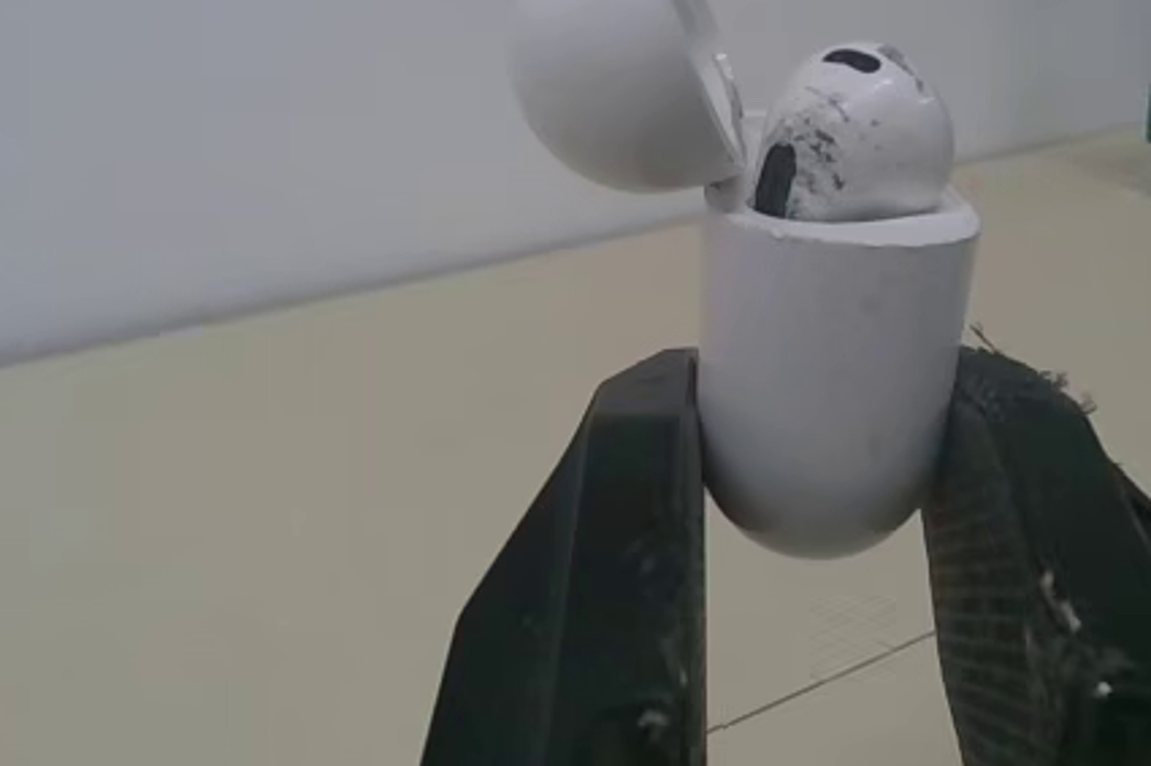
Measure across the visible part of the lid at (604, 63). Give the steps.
Real size ~ 1.5 cm
Edges: (519, 91), (717, 28)
Size in the image = sqrt((717 - 519)**2 + (91 - 28)**2) = 208 px
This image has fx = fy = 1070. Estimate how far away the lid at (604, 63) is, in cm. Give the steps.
Distance = focal length * real size / size in the image = 1070 * 1.5 / 208 = 7.7 cm
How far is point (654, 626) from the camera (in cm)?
6.2
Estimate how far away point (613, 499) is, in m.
0.071
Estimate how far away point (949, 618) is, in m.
0.082
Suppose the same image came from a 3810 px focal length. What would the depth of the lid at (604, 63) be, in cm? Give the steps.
Distance = focal length * real size / size in the image = 3810 * 1.5 / 208 = 27.5 cm
